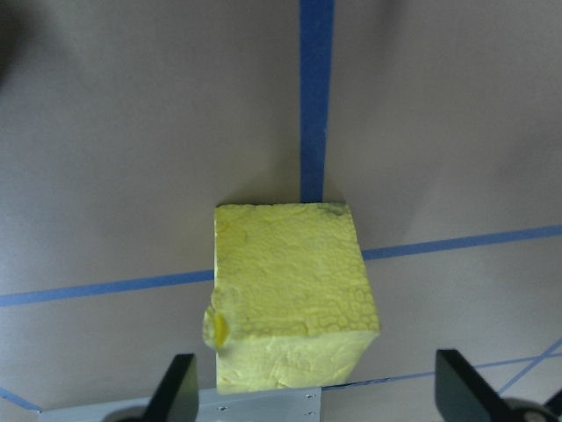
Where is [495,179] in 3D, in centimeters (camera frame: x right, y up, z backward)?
(9.6, 1.4, -18.5)

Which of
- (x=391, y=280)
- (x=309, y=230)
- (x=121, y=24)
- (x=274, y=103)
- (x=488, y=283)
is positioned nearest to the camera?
(x=121, y=24)

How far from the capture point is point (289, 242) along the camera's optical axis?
0.162 metres

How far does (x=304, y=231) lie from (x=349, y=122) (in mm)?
47

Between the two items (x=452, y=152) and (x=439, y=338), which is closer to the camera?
(x=452, y=152)

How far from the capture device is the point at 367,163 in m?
0.167

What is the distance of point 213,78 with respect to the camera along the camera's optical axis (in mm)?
129

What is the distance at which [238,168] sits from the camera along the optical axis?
16.0 centimetres

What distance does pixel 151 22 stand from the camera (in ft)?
0.374

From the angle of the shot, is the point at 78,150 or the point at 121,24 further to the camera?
the point at 78,150

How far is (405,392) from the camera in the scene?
0.446 metres

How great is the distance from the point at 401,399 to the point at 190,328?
0.317m

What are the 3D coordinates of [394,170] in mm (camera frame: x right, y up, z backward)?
(47, 17, -173)

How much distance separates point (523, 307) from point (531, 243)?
0.323 ft

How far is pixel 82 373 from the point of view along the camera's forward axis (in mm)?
300

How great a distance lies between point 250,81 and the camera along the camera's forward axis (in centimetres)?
13.2

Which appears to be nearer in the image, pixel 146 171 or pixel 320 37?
pixel 320 37

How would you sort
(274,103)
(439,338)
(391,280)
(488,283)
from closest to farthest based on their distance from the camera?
(274,103) → (391,280) → (488,283) → (439,338)

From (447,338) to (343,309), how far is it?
0.236 m

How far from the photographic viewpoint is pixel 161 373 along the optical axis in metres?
0.318

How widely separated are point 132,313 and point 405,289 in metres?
0.169

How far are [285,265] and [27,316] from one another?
167 mm

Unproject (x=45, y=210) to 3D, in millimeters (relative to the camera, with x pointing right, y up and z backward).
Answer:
(-98, 0, -166)
